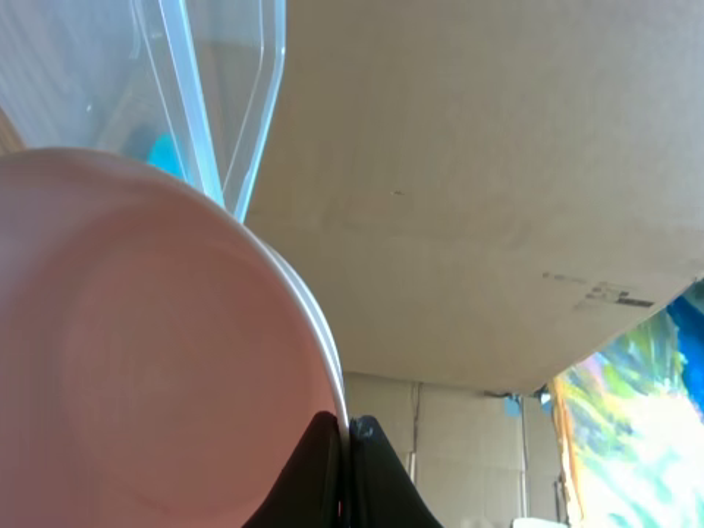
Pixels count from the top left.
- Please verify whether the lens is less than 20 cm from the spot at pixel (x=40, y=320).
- yes
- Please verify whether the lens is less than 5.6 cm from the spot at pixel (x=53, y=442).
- no
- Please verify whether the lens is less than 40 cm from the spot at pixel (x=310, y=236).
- no
